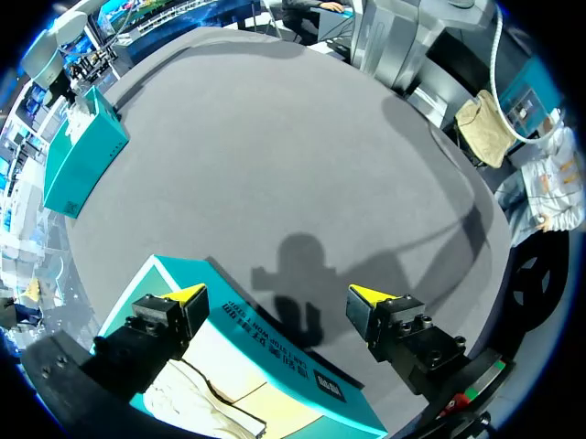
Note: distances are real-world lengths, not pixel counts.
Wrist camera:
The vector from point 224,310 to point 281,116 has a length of 0.361 m.
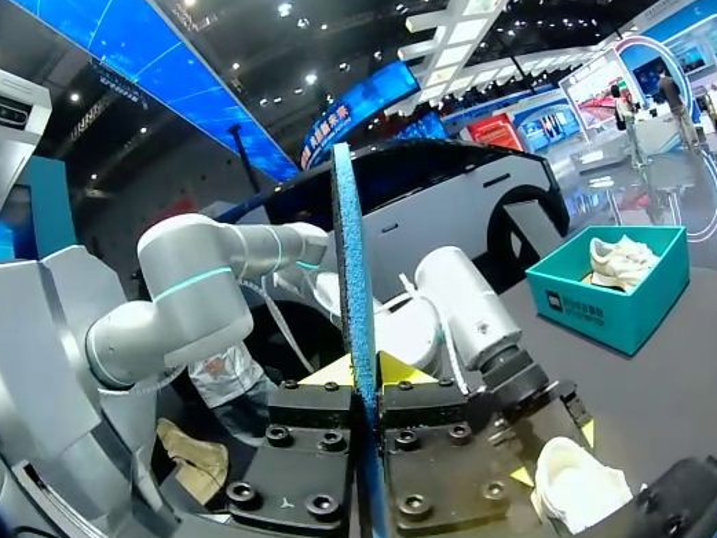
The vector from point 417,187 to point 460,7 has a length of 5.203 m.
